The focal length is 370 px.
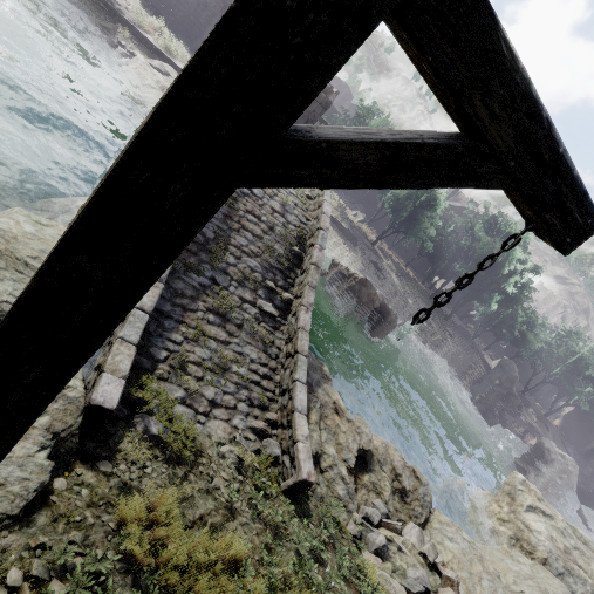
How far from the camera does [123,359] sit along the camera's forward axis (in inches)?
230

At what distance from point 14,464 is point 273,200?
890 cm

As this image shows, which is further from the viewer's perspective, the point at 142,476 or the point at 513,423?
the point at 513,423

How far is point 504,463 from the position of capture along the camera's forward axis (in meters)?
30.0

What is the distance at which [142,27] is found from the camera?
22220mm

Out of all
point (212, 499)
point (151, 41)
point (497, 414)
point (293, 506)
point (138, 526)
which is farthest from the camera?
point (497, 414)

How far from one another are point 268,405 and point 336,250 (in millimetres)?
20698

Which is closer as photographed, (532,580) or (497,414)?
(532,580)

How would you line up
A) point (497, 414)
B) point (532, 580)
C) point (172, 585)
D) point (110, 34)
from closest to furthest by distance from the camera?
point (172, 585) < point (532, 580) < point (110, 34) < point (497, 414)

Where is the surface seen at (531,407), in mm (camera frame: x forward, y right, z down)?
(53512, 33681, 15537)

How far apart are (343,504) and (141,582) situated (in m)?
5.31

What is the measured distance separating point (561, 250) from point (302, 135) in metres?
1.18

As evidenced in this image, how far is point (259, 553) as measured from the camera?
216 inches

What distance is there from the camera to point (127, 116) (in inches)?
641

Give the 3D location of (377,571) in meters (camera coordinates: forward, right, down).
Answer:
(7.19, 1.50, 4.93)

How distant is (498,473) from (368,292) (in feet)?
55.5

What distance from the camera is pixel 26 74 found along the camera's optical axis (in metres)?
13.8

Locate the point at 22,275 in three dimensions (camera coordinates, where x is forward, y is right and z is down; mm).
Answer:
(6098, -4275, -364)

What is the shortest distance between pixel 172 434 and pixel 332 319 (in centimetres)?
1512

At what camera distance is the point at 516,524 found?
1476 cm

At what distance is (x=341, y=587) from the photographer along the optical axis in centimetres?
604

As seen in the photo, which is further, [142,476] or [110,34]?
[110,34]

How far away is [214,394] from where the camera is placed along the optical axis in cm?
751
